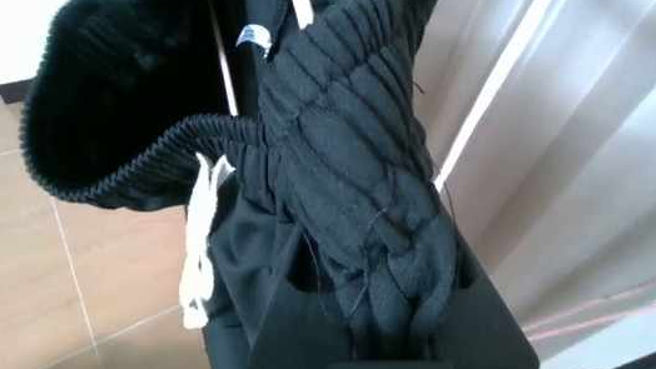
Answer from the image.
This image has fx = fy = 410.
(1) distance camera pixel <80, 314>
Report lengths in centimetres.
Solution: 116.4
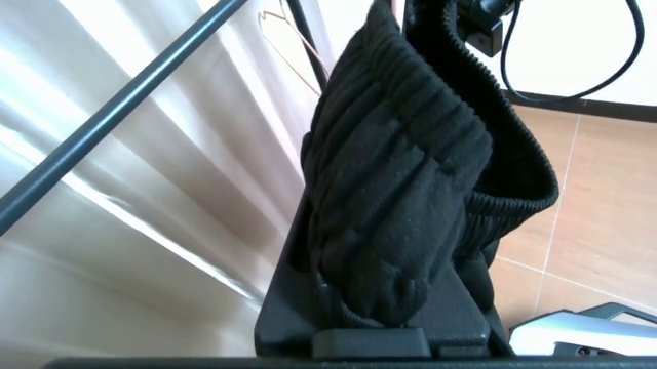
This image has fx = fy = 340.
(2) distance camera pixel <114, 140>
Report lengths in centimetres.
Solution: 64.6
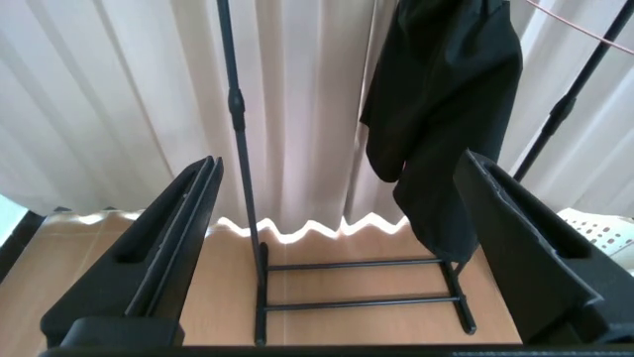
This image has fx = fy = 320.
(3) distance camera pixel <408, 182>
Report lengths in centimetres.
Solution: 73.4
